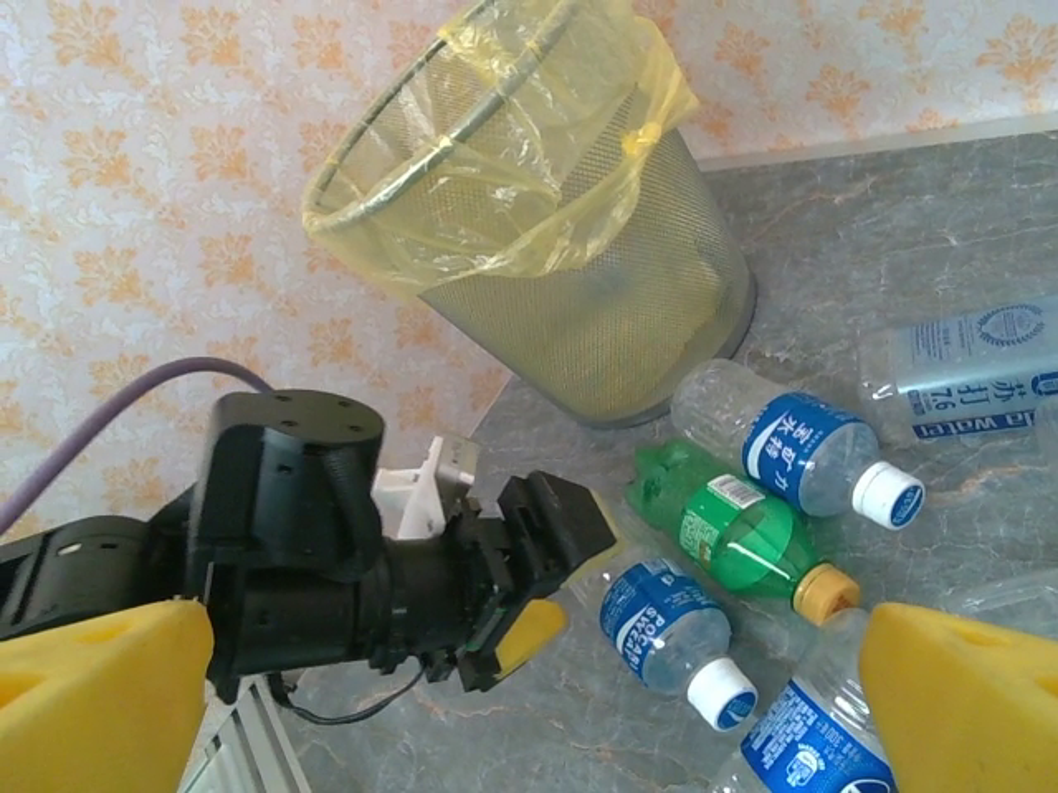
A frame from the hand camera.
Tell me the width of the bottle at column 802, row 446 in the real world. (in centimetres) 5.7 centimetres
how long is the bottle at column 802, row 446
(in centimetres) 16.2 centimetres
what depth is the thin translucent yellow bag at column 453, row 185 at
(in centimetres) 35.5 centimetres
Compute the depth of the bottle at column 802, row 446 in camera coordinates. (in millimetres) 355 millimetres
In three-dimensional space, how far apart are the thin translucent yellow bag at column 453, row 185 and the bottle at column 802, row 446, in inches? 9.5 inches
